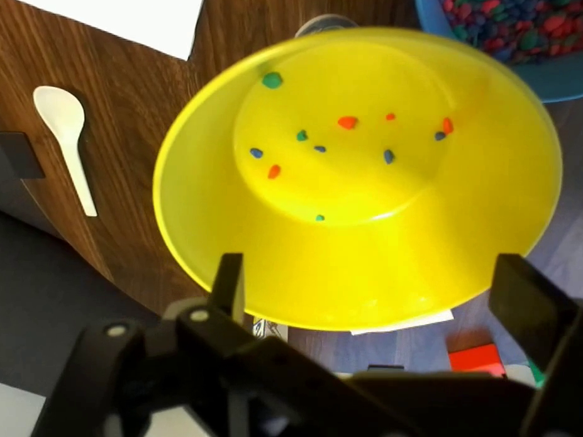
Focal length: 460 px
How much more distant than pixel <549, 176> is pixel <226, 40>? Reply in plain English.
By about 14.1 cm.
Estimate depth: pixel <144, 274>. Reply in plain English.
52.3 cm, roughly.
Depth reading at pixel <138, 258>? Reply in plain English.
50.4 cm, roughly.
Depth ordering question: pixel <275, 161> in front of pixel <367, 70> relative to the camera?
No
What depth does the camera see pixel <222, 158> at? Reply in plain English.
About 24.6 cm.
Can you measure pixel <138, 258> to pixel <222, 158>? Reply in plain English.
Just about 29.9 cm.
